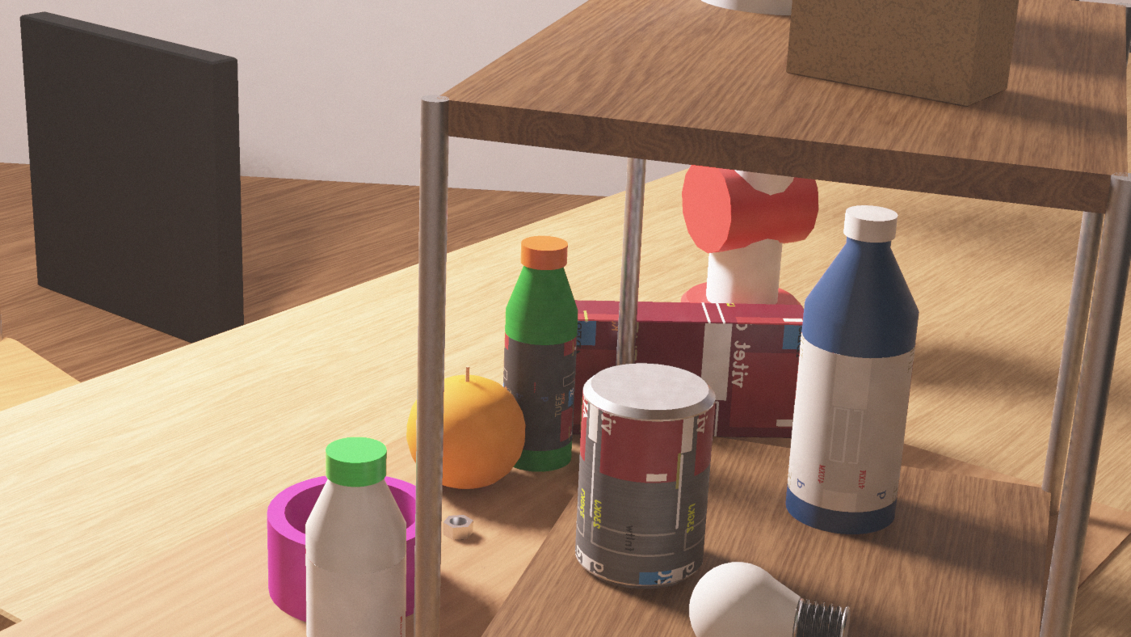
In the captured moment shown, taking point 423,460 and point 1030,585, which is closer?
point 423,460

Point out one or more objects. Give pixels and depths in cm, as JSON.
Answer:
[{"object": "can", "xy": [644, 474], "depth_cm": 97.9}]

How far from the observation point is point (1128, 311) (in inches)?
60.00

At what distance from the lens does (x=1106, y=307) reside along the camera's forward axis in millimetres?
708

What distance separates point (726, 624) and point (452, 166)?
362.6 centimetres

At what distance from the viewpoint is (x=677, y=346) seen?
1.22 meters

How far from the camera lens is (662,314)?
48.15 inches

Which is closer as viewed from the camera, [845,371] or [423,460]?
[423,460]

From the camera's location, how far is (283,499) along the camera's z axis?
1.02 m

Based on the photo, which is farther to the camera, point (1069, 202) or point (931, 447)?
point (931, 447)

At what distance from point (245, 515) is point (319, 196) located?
3331 mm

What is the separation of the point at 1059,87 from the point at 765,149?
18.4cm

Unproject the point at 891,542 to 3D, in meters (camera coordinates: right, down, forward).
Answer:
(0.195, 0.134, 1.074)

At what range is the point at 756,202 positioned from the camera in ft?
4.41

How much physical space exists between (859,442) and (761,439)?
0.617 ft

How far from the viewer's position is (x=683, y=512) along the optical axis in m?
0.99

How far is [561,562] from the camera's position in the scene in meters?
1.03

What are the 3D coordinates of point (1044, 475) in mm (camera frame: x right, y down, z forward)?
(307, 100, 1146)
